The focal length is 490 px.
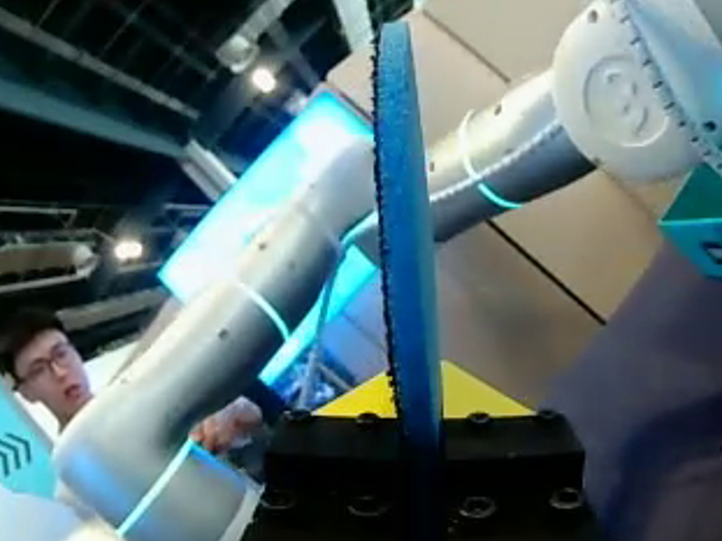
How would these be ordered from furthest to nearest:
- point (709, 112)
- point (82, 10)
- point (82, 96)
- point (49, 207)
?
point (49, 207) > point (82, 96) > point (82, 10) > point (709, 112)

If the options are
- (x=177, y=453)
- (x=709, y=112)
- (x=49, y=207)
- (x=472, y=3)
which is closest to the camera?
(x=709, y=112)

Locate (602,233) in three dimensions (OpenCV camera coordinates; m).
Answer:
(1.086, -0.142, 2.020)

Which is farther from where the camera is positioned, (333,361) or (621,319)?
(333,361)

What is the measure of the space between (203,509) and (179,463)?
0.05 metres

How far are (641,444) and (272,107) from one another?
7774mm

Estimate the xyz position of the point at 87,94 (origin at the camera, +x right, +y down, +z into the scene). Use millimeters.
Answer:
(-3658, -2090, 5373)

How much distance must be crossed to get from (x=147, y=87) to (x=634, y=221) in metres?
6.28

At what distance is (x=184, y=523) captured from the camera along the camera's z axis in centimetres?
35.5

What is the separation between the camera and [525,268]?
78.32 inches

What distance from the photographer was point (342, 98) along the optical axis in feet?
6.36

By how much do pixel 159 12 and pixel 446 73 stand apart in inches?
190.62

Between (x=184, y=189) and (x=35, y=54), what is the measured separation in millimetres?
3535

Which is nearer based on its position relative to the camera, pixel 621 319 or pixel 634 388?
pixel 634 388

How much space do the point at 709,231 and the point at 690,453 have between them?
0.31 m

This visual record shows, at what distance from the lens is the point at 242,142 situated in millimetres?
7771

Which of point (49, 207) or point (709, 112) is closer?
point (709, 112)

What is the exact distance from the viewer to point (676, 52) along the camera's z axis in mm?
148

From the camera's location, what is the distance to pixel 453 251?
2.02 m

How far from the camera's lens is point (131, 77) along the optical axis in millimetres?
5662

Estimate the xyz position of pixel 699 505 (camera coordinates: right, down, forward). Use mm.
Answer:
(357, 285, 405)

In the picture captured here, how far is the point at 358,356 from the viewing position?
7.756 feet

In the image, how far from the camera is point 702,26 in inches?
5.47
